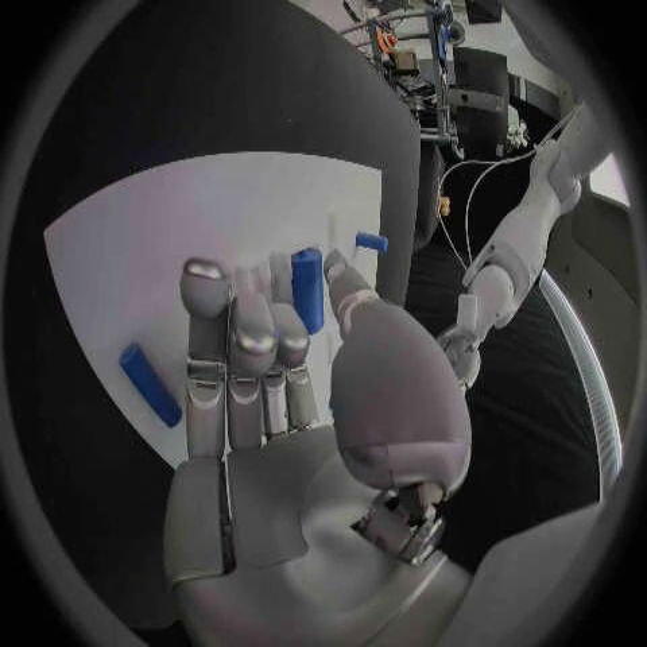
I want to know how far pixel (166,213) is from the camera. 75 mm
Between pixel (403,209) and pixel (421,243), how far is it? 1000 mm
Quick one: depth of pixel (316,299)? 156 mm
